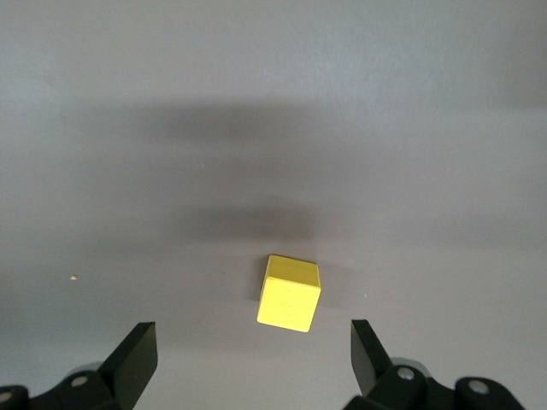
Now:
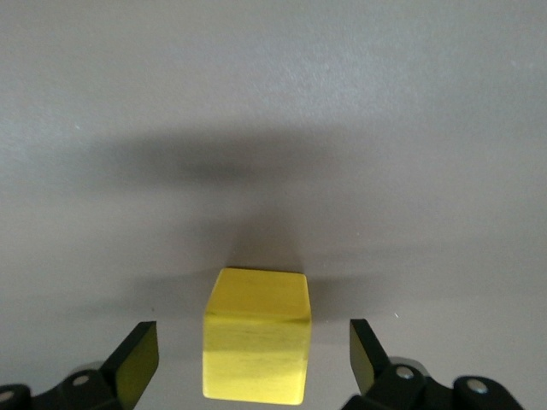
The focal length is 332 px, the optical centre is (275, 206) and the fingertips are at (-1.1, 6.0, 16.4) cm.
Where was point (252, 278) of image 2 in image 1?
[288, 263]
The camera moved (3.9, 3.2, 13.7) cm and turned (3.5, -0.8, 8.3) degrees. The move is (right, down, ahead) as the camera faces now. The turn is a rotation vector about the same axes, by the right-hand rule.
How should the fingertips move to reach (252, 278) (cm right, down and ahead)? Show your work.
Match in image 1: (288, 263)
Lens distortion: small
With the camera's turn undone = (288, 263) rotated by (-3.5, 0.8, -8.3) degrees = (302, 281)
Parallax in x = 302 - 252 = 50 px
Pixels from centre = 302 - 275 = 27 px
Depth = (focal length · move right - pixels from centre · move ahead) / parallax = (332 · 3.9 - 27 · 13.7) / 50 = (1294.8 - 369.9) / 50 = 924.9 / 50 = 18.5 cm
Right of the camera = (x - centre x) · depth / focal length = (252 - 275) · 18.5 / 332 = -1.3 cm
Down from the camera = (y - centre y) · depth / focal length = (278 - 206) · 18.5 / 332 = 4.0 cm
Offset = (right, down, depth) - fingertips = (-1.3, 4.0, 18.5) - (-1.1, 6.0, 16.4) = (-0.2, -2.0, 2.1) cm
Would closing now pinch that exact spot? no
